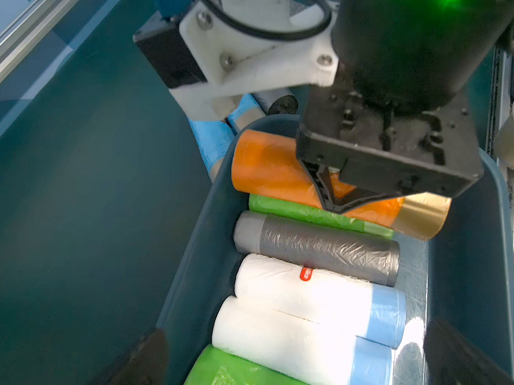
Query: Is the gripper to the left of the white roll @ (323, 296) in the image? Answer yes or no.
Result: Yes
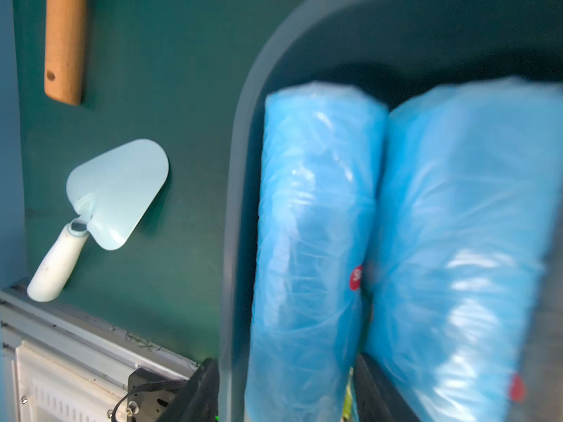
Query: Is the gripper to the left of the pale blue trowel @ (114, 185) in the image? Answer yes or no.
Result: No
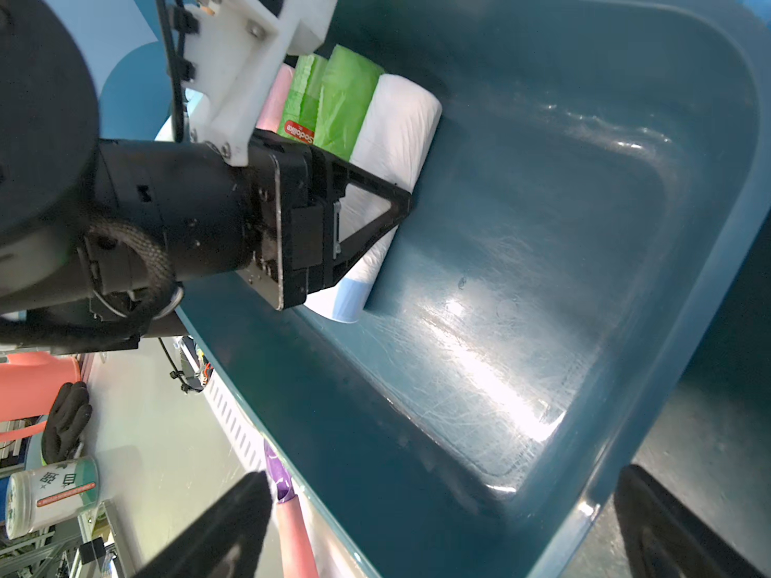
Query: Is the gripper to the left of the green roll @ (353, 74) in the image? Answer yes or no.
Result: No
